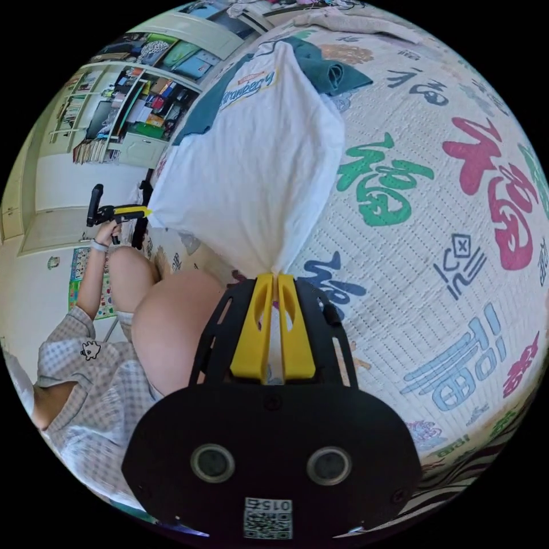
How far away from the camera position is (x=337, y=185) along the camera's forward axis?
16.7cm

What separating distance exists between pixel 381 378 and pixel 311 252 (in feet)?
0.66

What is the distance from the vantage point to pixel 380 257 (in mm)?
157

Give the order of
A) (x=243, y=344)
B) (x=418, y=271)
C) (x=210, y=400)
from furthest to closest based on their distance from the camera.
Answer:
(x=418, y=271)
(x=243, y=344)
(x=210, y=400)

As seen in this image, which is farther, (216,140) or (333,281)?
(216,140)

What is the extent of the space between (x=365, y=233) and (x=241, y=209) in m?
0.19

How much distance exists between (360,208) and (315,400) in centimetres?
18.7

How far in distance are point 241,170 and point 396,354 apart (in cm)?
36.9

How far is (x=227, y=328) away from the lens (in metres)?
0.07

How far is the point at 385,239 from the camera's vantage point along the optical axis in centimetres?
15.1

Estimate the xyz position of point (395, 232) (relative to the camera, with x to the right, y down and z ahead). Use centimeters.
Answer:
(13.2, -5.0, 14.3)

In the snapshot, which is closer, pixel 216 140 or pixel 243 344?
pixel 243 344

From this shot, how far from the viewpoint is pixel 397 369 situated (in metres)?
0.15

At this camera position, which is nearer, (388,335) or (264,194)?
(388,335)

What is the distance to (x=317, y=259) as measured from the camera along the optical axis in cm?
19.7

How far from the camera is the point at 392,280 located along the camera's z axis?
15.3 cm

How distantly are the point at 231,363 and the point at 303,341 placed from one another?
0.03 meters

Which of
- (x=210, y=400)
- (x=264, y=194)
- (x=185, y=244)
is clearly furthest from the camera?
(x=185, y=244)

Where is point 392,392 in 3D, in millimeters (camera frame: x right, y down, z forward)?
(168, 163, 156)

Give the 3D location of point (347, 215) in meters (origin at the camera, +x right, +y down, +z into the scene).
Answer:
(0.085, -0.073, 0.168)

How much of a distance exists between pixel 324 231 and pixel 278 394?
181 mm

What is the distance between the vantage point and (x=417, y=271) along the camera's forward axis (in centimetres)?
13.5

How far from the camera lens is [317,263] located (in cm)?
19.9
